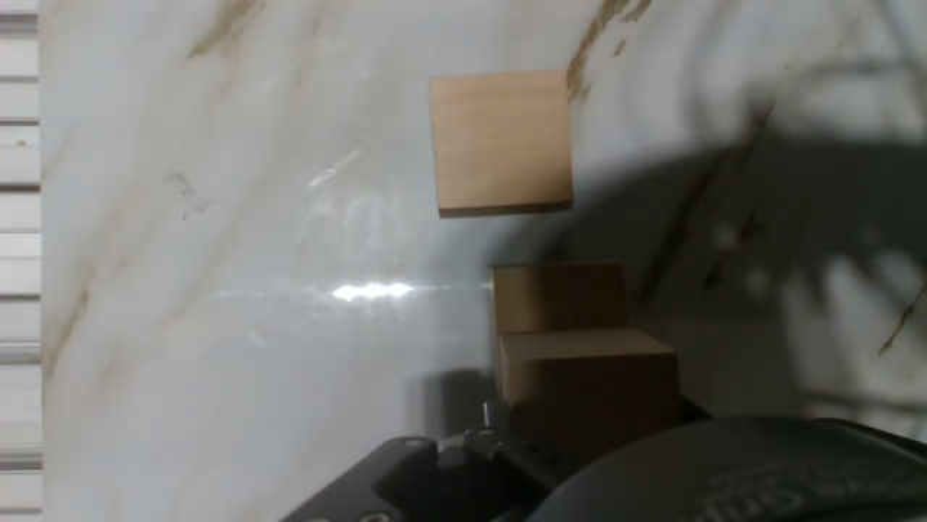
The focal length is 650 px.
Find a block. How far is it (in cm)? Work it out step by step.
Position in the image: (500, 113)
Endpoints: (497, 74), (506, 212)
Size in the image = √((506 − 497)² + (212 − 74)²) = 138 px
True size ≈ 5.0 cm
Depth = focal length × true size / size in the image = 650 × 5.0 / 138 = 23.6 cm
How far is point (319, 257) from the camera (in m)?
0.28
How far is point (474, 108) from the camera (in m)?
0.24
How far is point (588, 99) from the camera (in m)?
0.29
